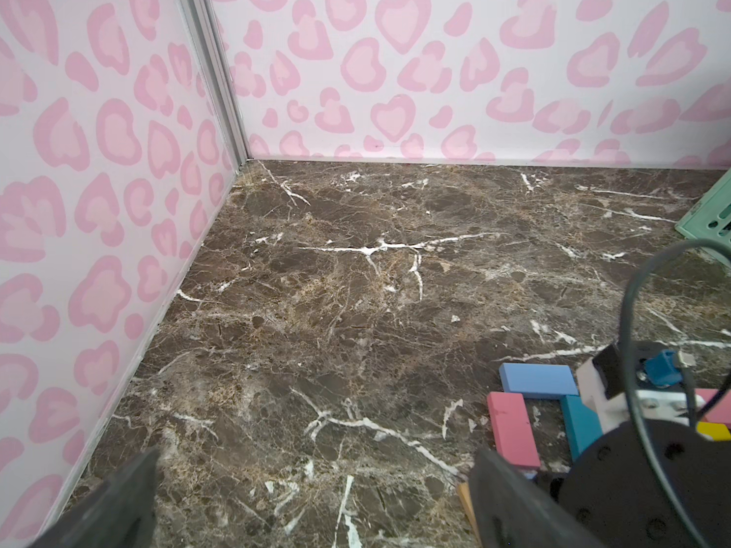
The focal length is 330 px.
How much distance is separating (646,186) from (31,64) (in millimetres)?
757

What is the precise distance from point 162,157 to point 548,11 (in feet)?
1.799

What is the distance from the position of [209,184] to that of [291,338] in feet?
1.140

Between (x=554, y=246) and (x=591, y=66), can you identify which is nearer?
(x=554, y=246)

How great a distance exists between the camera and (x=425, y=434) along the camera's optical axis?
33.0 cm

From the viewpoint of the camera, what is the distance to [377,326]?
40.0 cm

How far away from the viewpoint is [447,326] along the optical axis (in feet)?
1.320

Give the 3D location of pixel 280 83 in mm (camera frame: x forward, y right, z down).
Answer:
(551, -148, -304)

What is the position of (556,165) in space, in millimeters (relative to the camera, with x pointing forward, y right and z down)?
(585, 298, -161)

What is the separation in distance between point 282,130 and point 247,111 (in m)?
0.072

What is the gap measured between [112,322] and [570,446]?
1.683 ft

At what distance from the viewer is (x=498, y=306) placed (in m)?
0.419

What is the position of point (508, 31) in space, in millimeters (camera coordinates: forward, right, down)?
(490, 188, -308)

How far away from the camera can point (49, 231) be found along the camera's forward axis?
0.288 m

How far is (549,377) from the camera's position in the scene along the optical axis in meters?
0.353

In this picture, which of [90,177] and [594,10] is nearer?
[90,177]

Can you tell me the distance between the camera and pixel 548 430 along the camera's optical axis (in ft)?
1.105

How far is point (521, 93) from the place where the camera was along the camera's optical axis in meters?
0.544

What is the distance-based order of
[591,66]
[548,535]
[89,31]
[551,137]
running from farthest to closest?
[551,137], [591,66], [89,31], [548,535]

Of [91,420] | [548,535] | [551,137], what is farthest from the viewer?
[551,137]

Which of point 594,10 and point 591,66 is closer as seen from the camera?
point 594,10

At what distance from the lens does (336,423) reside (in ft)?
1.089

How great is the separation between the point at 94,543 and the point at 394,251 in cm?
43.2
